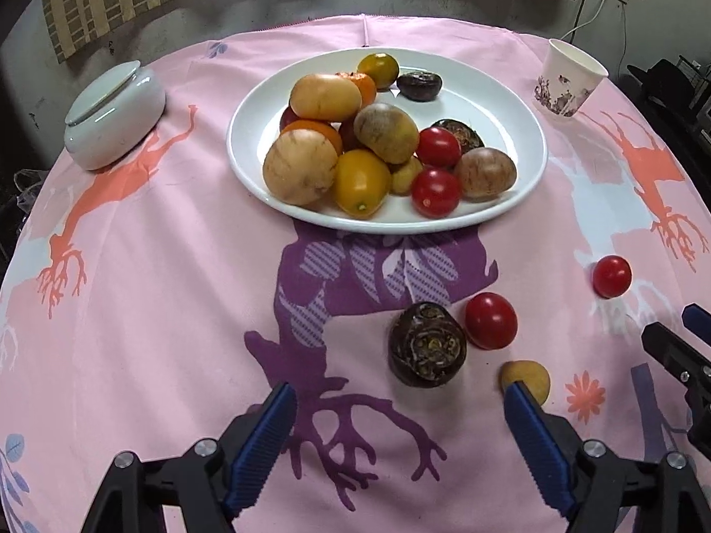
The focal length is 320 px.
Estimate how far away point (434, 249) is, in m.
0.200
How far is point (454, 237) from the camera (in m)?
0.204
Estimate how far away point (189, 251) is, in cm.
18.0
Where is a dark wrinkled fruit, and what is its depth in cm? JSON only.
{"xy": [426, 343], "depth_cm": 15.5}
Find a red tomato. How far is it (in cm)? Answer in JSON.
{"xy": [490, 315], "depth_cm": 16.3}
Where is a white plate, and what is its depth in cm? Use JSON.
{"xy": [472, 97], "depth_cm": 26.2}
